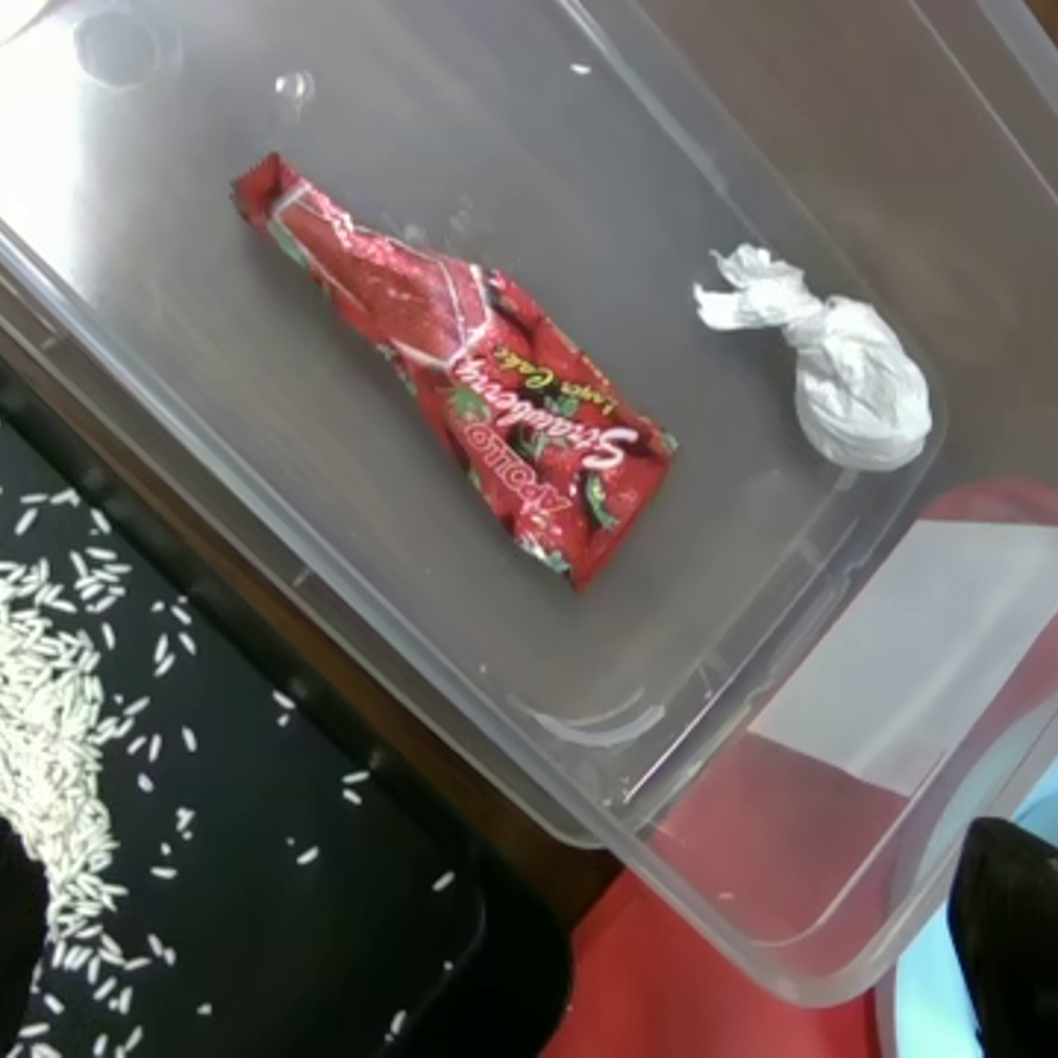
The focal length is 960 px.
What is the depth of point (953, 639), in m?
0.23
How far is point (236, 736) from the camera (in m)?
0.24
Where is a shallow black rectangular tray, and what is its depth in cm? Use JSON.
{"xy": [409, 941], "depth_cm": 25.4}
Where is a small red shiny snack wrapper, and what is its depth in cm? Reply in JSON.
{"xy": [451, 371], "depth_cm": 25.2}
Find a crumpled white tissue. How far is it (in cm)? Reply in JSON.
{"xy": [833, 371], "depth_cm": 26.8}
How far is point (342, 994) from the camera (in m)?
0.25
